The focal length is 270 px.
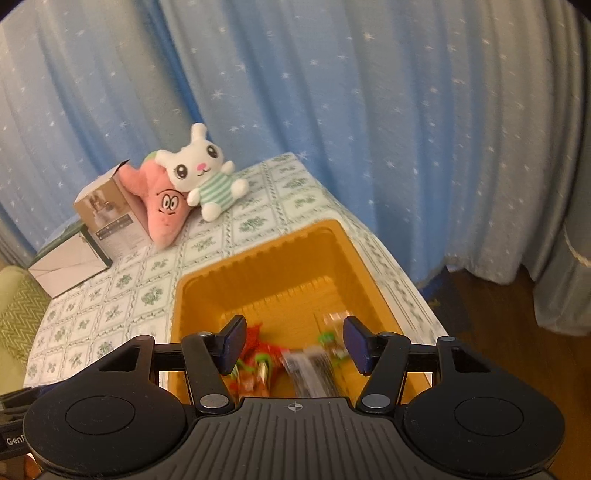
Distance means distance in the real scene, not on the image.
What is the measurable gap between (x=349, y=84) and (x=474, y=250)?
2.748 ft

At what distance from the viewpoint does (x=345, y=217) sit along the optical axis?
42.6 cm

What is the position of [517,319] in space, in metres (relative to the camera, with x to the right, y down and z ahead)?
(0.934, 0.267, 0.858)

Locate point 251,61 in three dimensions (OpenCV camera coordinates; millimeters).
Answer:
(-103, -470, 543)

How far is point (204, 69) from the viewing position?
527mm

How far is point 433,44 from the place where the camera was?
0.502 m

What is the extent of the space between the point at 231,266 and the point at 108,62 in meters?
0.748

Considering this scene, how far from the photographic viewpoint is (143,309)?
1.344 feet

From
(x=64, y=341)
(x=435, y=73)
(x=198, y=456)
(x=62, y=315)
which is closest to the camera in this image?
(x=198, y=456)

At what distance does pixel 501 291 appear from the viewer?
0.973 meters

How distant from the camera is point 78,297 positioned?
0.518 meters

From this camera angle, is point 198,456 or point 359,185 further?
point 359,185

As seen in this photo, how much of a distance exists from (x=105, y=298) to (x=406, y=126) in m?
0.843

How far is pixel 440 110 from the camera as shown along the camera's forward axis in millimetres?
636

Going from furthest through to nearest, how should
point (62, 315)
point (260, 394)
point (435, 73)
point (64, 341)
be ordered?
1. point (435, 73)
2. point (62, 315)
3. point (64, 341)
4. point (260, 394)

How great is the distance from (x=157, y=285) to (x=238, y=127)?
43.8 centimetres

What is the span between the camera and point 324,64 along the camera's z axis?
575 mm

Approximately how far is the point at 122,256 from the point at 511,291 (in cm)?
143.6

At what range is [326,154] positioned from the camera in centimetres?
75.6

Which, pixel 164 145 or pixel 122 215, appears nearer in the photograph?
pixel 122 215

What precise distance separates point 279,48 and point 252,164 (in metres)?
0.324

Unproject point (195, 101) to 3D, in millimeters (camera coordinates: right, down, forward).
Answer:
(-246, -386, 582)

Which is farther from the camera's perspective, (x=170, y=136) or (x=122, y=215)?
(x=170, y=136)
